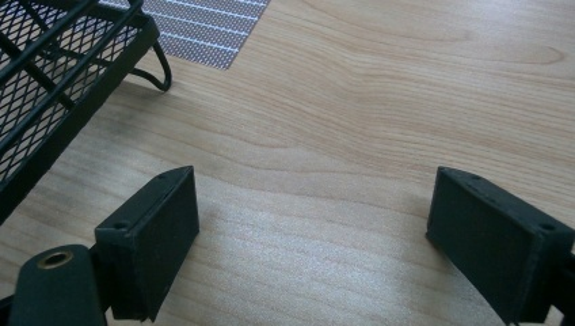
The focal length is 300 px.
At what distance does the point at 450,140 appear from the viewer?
0.12m

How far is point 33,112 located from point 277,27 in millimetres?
114

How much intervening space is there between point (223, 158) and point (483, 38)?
0.14 m

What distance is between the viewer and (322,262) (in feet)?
0.32

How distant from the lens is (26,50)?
0.222ft

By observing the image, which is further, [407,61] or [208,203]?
[407,61]

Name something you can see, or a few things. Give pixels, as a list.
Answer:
- black wire basket (61, 75)

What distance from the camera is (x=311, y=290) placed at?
9.3 centimetres

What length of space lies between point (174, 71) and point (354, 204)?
102 mm

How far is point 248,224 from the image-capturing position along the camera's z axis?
10.3 centimetres

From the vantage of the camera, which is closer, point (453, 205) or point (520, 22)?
point (453, 205)

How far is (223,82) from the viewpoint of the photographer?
0.14m

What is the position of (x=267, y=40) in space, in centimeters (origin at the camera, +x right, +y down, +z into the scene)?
(-0.9, -6.2, 14.8)

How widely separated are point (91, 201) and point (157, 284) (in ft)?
0.20

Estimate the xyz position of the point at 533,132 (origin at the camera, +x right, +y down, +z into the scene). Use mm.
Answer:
(102, -13, 121)

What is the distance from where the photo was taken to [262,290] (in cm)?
9.3

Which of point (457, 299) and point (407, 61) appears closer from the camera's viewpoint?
point (457, 299)

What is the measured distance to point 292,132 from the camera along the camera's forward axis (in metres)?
0.12
